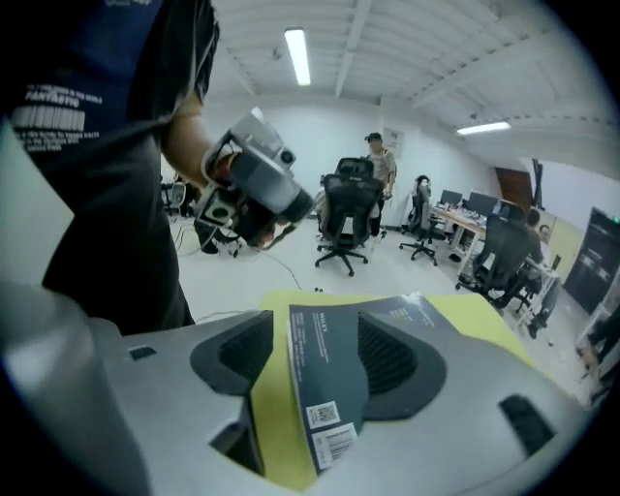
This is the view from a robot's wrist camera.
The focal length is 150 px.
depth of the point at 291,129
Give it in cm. 254.2 cm
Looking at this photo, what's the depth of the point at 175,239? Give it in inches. 80.6 in
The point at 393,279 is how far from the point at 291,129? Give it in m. 3.243 m
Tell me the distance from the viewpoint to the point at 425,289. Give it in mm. 1413 mm
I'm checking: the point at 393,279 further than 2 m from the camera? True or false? false
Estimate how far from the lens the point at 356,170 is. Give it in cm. 107.0 cm
